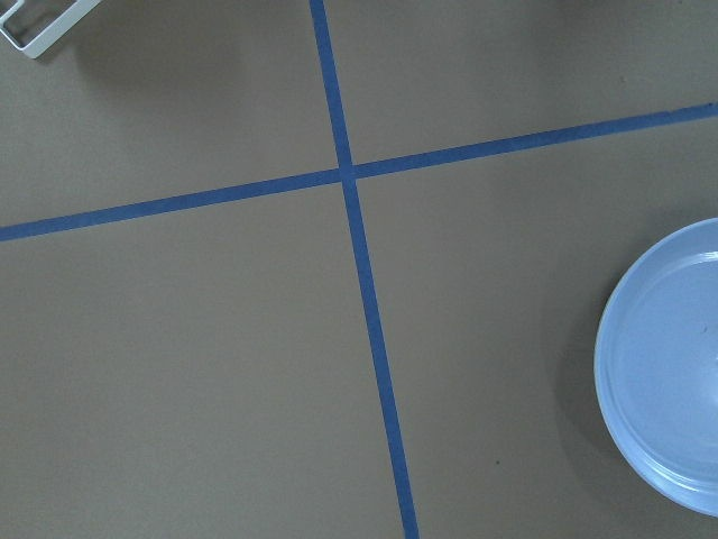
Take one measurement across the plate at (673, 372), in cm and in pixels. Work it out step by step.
Real size ≈ 16.4 cm
Edge pixels: (655, 244), (655, 489)
Size in pixels = 489 - 244 = 245 px
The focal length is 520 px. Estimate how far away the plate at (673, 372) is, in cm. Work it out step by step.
Depth = focal length · real size / size in pixels = 520 · 16.4 / 245 = 34.8 cm
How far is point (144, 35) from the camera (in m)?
0.36
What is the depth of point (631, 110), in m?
0.36
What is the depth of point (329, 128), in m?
0.36
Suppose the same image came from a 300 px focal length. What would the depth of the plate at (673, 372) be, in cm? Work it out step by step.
Depth = focal length · real size / size in pixels = 300 · 16.4 / 245 = 20.1 cm
